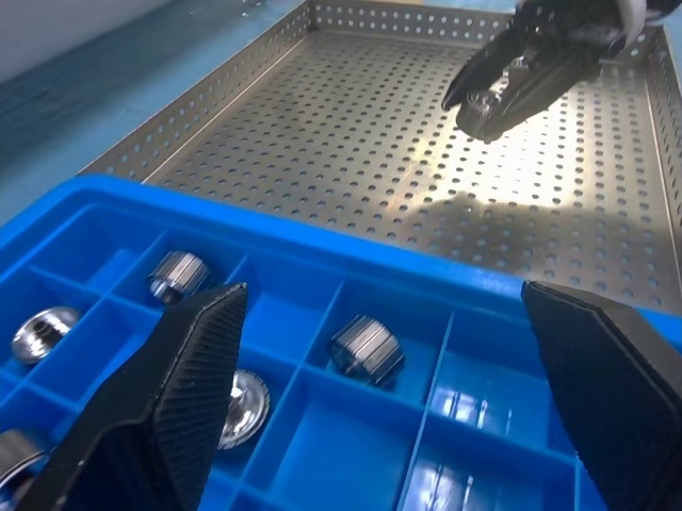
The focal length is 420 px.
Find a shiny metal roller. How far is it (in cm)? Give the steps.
Location: (181, 274)
Edge pixels: (159, 301), (196, 257)
Span in pixels = sqrt((196 - 159)^2 + (301 - 257)^2) = 57 px
Real span: about 3.3 cm
Depth = focal length * real span / span in pixels = 420 * 3.3 / 57 = 24.3 cm
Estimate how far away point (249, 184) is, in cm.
34.8
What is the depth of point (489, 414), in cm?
19.4
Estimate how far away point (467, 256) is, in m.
0.275
